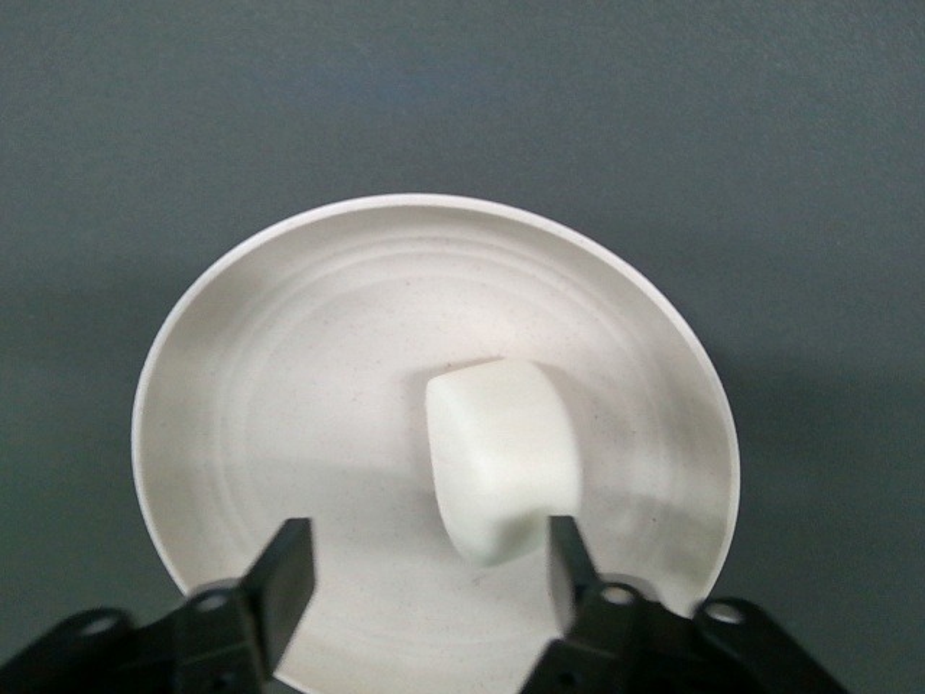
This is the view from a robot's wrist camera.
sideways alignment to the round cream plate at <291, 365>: Left 50 millimeters.
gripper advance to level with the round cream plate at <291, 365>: 33 millimeters.
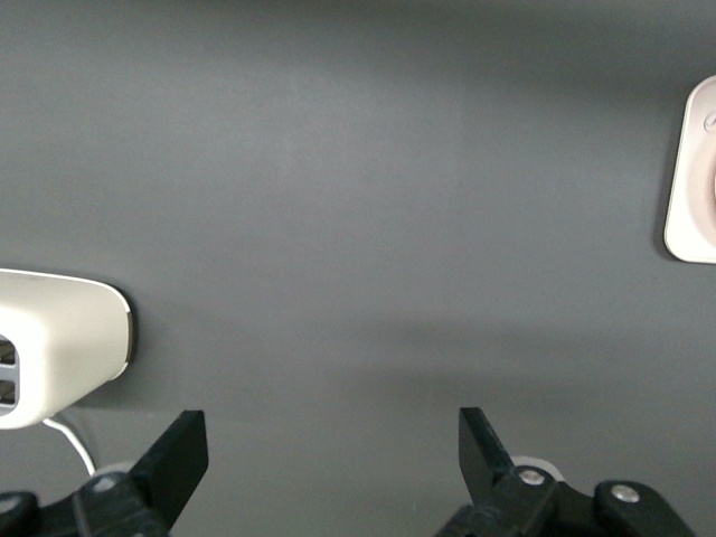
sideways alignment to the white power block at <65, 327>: Left 299 millimeters.
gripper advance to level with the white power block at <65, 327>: 283 millimeters.
